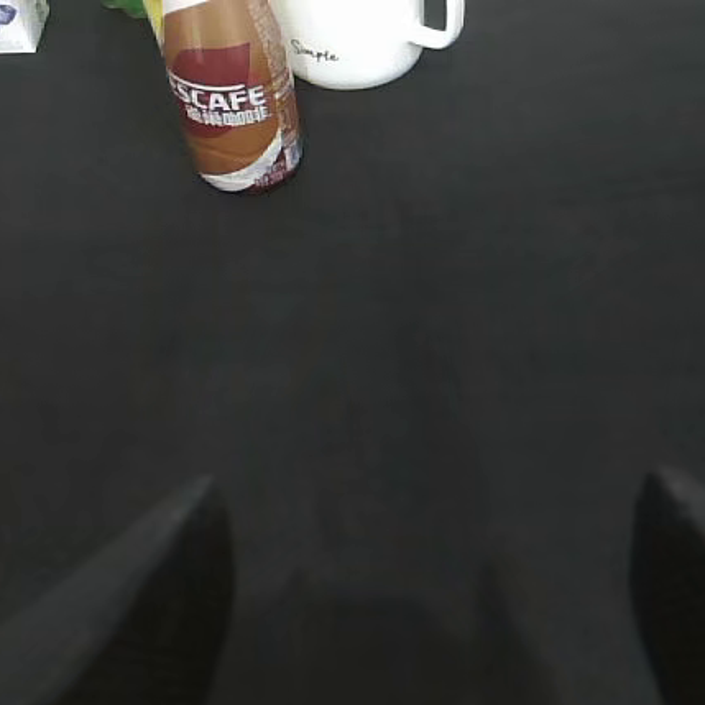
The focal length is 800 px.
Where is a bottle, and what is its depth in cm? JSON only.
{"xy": [224, 48], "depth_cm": 32.9}
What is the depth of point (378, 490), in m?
0.300
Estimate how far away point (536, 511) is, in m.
0.295
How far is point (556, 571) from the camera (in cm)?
28.2
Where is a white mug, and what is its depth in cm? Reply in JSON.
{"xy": [349, 45], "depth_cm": 42.9}
